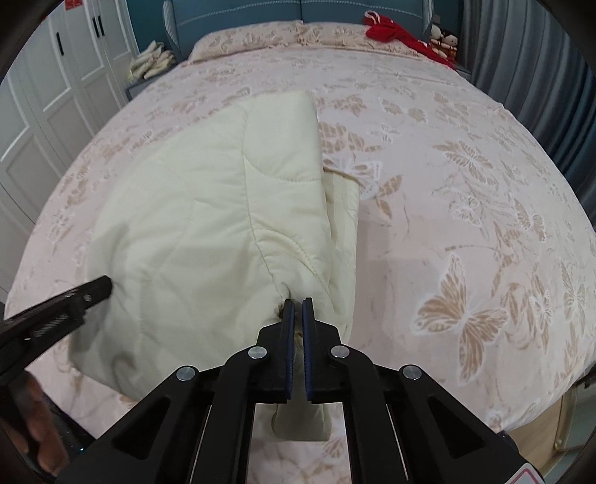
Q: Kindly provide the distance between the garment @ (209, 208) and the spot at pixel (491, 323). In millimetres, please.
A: 294
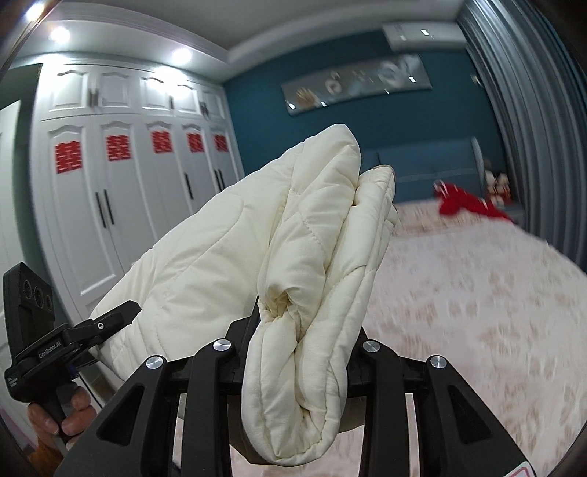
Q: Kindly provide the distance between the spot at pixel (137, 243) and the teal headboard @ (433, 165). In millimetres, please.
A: 2275
